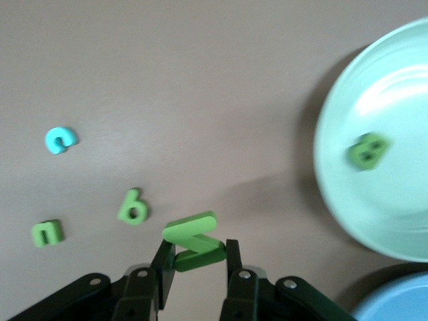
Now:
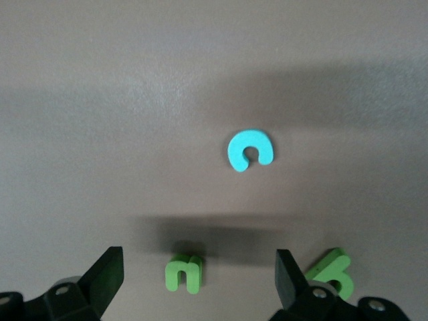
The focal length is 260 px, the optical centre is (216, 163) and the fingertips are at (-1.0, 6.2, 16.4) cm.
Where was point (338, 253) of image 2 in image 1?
[131, 189]
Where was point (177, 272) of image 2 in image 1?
[39, 231]
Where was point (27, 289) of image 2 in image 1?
out of view
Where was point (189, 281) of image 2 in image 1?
[49, 236]
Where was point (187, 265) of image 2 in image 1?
[45, 225]
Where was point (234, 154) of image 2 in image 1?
[49, 143]
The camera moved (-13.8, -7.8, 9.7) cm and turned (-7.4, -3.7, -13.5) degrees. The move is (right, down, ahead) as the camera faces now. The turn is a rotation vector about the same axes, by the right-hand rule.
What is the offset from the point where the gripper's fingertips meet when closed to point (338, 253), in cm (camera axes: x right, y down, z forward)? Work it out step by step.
Match in image 1: (131, 189)
Lens distortion: small
Without the rotation = (131, 189) rotated by (7.4, 3.7, 13.5) degrees = (149, 137)
Parallax in x = 149 - 338 = -189 px
Pixels from centre = 149 - 216 = -67 px
Depth = (focal length * move right - pixels from centre * move ahead) / parallax = (260 * (-13.8) - (-67) * 9.7) / (-189) = (-3588 - (-649.9)) / (-189) = -2938.1 / (-189) = 15.5 cm
Right of the camera = (x - centre x) * depth / focal length = (338 - 216) * 15.5 / 260 = 7.3 cm
Down from the camera = (y - centre y) * depth / focal length = (253 - 163) * 15.5 / 260 = 5.4 cm
Offset = (right, down, depth) - fingertips = (7.3, 5.4, 15.5) - (-1.0, 6.2, 16.4) = (8.3, -0.8, -0.9) cm
Is that point where the fingertips would close? no
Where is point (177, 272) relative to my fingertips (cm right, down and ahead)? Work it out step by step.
Match in image 1: (39, 231)
Lens distortion: small
Without the rotation = (39, 231) rotated by (7.4, 3.7, 13.5) degrees = (58, 156)
Parallax in x = 58 - 177 = -119 px
Pixels from centre = 58 - 216 = -158 px
Depth = (focal length * move right - pixels from centre * move ahead) / parallax = (260 * (-13.8) - (-158) * 9.7) / (-119) = (-3588 - (-1532.6)) / (-119) = -2055.4 / (-119) = 17.3 cm
Right of the camera = (x - centre x) * depth / focal length = (177 - 216) * 17.3 / 260 = -2.6 cm
Down from the camera = (y - centre y) * depth / focal length = (272 - 163) * 17.3 / 260 = 7.3 cm
Offset = (right, down, depth) - fingertips = (-2.6, 7.3, 17.3) - (-1.0, 6.2, 16.4) = (-1.6, 1.1, 0.9) cm
Is that point where the fingertips would close? maybe
